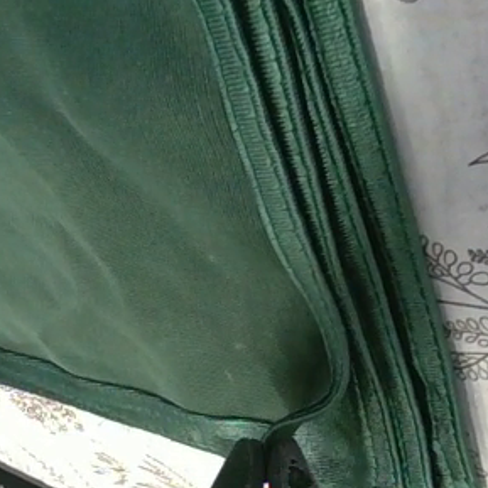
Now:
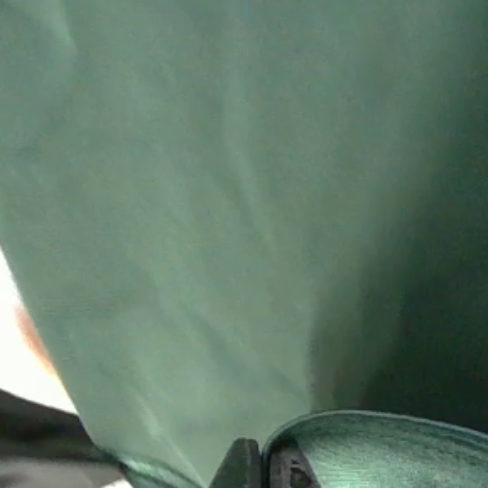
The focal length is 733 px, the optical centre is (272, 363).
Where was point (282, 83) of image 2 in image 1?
out of view
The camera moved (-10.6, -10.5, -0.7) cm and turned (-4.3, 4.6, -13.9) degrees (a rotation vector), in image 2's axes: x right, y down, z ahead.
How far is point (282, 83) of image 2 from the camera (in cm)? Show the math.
Same point in image 1: out of view, so can't triangulate
Estimated depth ≈ 12.5 cm
